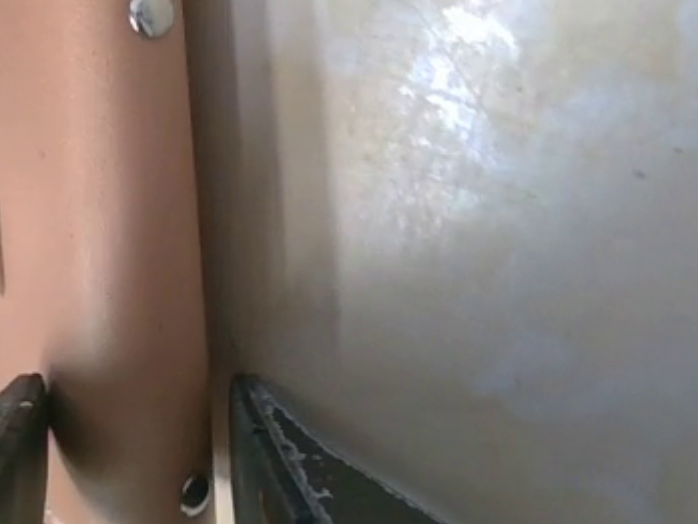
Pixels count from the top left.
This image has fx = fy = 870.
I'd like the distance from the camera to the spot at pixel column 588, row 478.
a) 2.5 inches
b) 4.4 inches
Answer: b
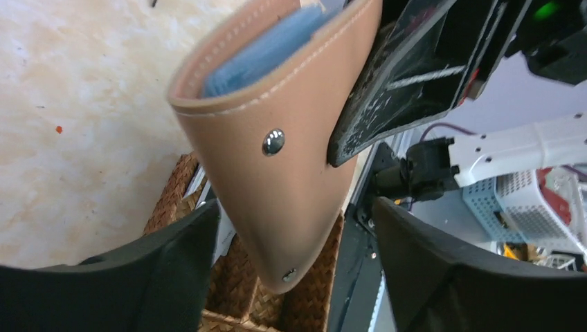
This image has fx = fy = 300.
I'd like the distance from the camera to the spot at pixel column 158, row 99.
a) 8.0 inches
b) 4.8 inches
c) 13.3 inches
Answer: c
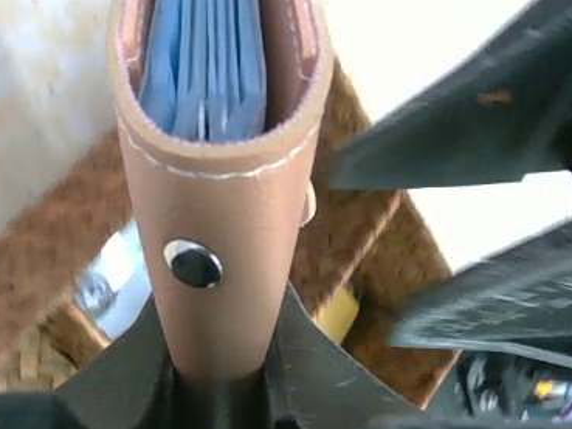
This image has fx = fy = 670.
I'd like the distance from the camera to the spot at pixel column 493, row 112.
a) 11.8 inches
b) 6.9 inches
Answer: b
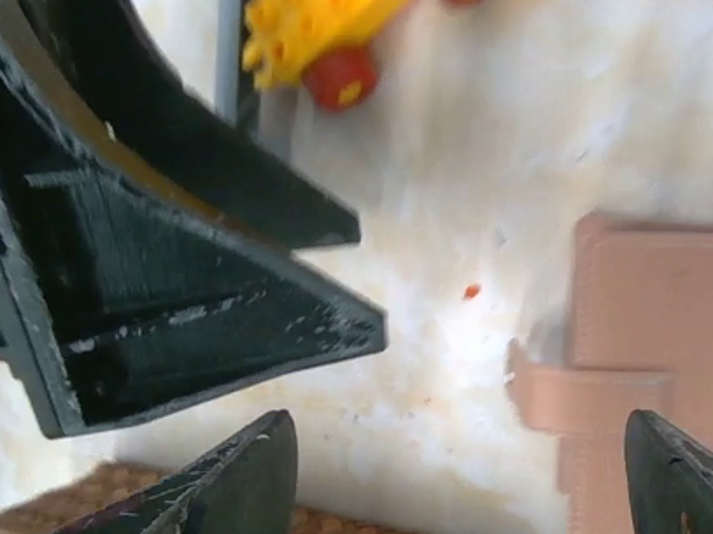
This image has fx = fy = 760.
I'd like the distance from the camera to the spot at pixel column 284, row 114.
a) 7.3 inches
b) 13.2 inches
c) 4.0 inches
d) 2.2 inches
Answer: b
